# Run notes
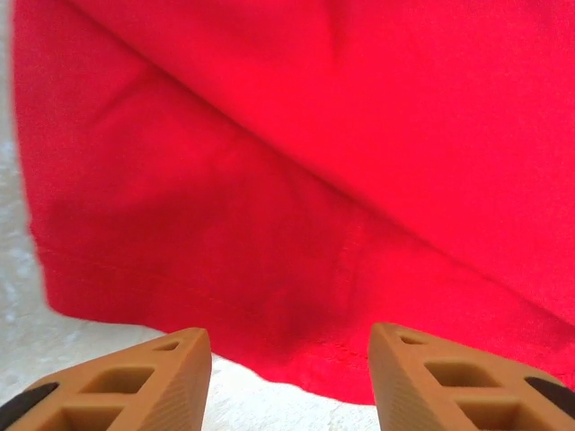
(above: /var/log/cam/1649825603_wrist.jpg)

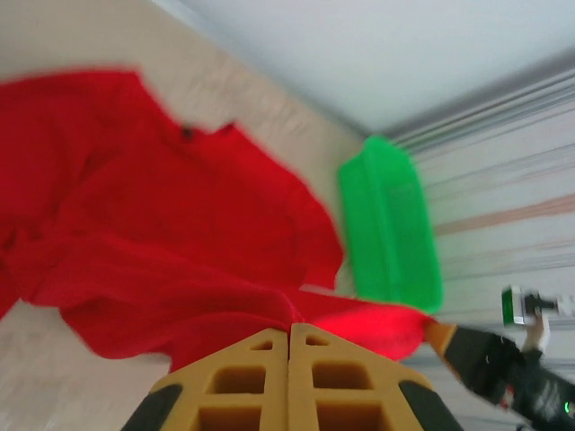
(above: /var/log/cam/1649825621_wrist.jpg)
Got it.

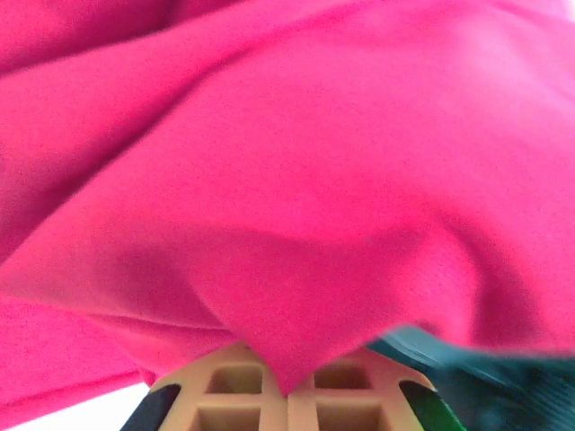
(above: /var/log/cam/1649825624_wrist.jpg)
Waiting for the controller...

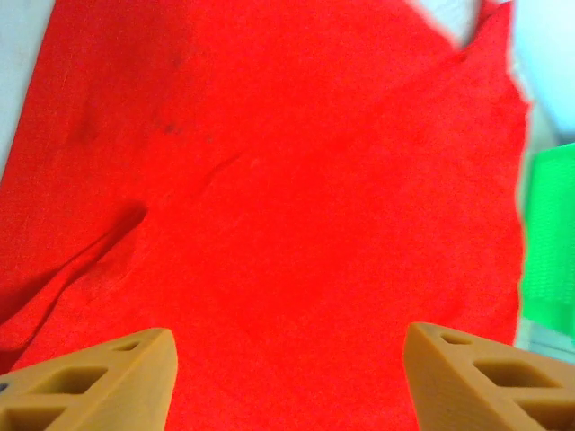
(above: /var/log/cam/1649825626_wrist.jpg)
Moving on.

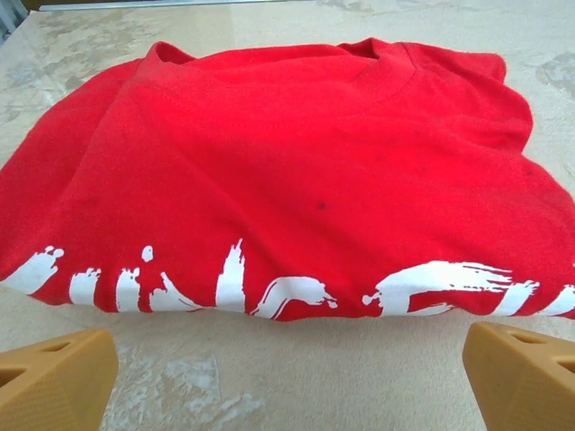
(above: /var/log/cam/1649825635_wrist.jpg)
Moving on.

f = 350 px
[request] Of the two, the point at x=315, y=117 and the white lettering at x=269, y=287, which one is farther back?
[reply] I'd go with the point at x=315, y=117.
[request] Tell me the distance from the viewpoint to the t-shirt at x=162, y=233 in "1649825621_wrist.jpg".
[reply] About 16.6 inches from the camera.
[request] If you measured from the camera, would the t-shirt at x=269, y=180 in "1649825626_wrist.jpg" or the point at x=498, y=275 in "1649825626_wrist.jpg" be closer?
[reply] The t-shirt at x=269, y=180 in "1649825626_wrist.jpg" is in front.
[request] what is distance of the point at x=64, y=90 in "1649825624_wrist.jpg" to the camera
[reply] Somewhere near 2.8 inches.
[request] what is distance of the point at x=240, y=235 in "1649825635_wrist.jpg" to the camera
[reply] Its depth is about 5.4 inches.
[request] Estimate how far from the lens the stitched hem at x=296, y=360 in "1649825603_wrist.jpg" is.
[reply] 5.2 inches or so.
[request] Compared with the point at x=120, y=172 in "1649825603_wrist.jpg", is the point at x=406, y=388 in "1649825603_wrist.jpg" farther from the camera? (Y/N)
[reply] N.
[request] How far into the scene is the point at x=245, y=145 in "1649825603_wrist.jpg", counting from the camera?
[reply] It's roughly 4.9 inches from the lens.
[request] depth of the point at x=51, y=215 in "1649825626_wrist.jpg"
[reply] 6.4 inches or so.
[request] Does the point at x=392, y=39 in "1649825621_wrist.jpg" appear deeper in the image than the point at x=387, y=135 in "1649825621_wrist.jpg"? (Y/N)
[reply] N.
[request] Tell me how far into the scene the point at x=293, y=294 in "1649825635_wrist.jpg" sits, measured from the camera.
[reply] 5.3 inches, roughly.
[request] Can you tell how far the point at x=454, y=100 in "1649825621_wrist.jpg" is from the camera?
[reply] 35.1 inches from the camera.
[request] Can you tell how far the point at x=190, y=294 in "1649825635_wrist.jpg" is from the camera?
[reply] It's roughly 5.3 inches from the lens.
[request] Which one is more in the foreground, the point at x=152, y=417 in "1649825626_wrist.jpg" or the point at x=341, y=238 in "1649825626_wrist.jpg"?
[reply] I'd say the point at x=152, y=417 in "1649825626_wrist.jpg".
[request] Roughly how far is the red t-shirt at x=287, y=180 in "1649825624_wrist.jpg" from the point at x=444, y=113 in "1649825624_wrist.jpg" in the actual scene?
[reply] 1.2 inches
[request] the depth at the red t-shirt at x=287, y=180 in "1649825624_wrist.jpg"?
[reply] 2.4 inches from the camera.
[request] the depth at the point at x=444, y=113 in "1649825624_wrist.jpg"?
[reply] Looks like 2.4 inches.
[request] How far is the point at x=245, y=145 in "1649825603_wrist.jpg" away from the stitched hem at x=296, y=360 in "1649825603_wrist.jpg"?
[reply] That's roughly 3.2 inches.
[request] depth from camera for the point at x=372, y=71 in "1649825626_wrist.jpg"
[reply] 12.6 inches.
